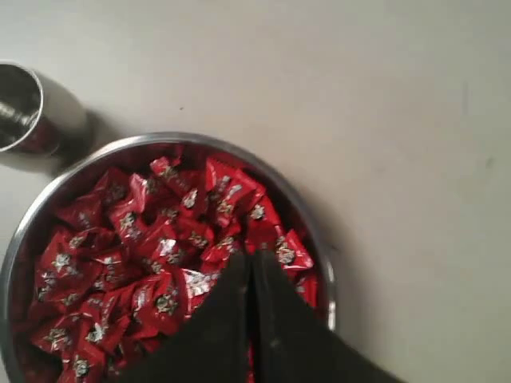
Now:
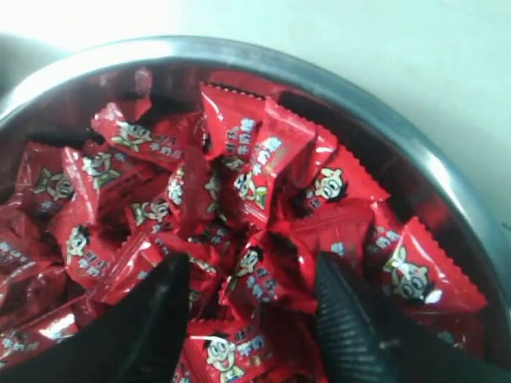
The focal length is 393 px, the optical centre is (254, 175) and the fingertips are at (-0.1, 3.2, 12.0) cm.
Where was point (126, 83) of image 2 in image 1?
[170, 149]
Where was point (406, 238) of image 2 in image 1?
[288, 238]
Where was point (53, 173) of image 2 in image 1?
[117, 185]
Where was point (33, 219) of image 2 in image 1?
[101, 206]
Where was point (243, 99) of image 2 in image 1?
[226, 167]
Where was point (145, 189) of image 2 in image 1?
[165, 202]
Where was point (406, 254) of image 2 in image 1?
[286, 245]
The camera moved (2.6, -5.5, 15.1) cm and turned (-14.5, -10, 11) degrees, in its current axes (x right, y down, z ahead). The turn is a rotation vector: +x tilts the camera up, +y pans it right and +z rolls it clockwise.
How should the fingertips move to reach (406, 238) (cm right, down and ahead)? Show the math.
Match in image 1: (288, 238)
Lens distortion: small
Without the rotation = (288, 238) rotated by (14.5, 10, -11) degrees = (361, 124)
Disparity in y = 124 - 238 = -114 px
Pixels from centre = 124 - 175 = -51 px
Depth = (focal length * move down - pixels from centre * move ahead) / disparity = (393 * (-5.5) - (-51) * 15.1) / (-114) = (-2161.5 - (-770.1)) / (-114) = -1391.4 / (-114) = 12.2 cm
Right of the camera = (x - centre x) * depth / focal length = (406 - 254) * 12.2 / 393 = 4.7 cm
Down from the camera = (y - centre y) * depth / focal length = (238 - 175) * 12.2 / 393 = 2.0 cm
Offset = (right, down, depth) - fingertips = (4.7, 2.0, 12.2) - (-0.1, 3.2, 12.0) = (4.8, -1.2, 0.2) cm
If I closed now, would that point be between the fingertips? maybe
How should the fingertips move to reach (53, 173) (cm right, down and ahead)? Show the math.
Match in image 1: (117, 185)
Lens distortion: small
Without the rotation = (117, 185) rotated by (14.5, 10, -11) degrees = (183, 105)
Disparity in x = 183 - 53 = 130 px
Pixels from centre = 183 - 254 = -71 px
Depth = (focal length * move right - pixels from centre * move ahead) / disparity = (393 * 2.6 - (-71) * 15.1) / 130 = (1021.8 - (-1072.1)) / 130 = 2093.9 / 130 = 16.1 cm
Right of the camera = (x - centre x) * depth / focal length = (53 - 254) * 16.1 / 393 = -8.2 cm
Down from the camera = (y - centre y) * depth / focal length = (173 - 175) * 16.1 / 393 = -0.1 cm
Offset = (right, down, depth) - fingertips = (-8.2, -0.1, 16.1) - (-0.1, 3.2, 12.0) = (-8.1, -3.3, 4.1) cm
If I closed now, would that point be between the fingertips? no
